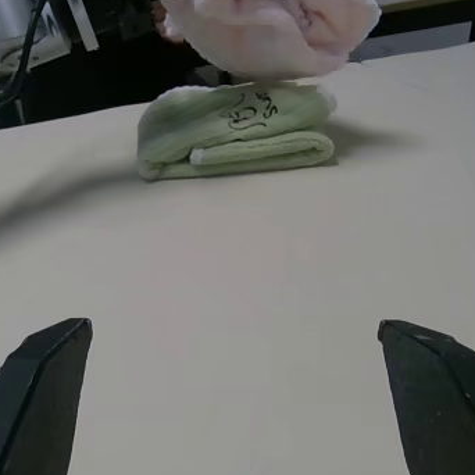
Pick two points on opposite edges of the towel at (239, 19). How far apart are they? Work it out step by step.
True size ~ 17.0 cm
Endpoints: (165, 19), (378, 19)
Size in the image = 378 - 165 = 213 px
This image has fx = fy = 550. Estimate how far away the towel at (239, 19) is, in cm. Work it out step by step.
Depth = focal length * true size / size in the image = 550 * 17.0 / 213 = 43.9 cm
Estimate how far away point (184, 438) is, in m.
0.24
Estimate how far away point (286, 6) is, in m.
0.43
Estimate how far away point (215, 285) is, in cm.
33.2
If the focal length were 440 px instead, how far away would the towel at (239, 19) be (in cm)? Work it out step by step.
Depth = focal length * true size / size in the image = 440 * 17.0 / 213 = 35.1 cm
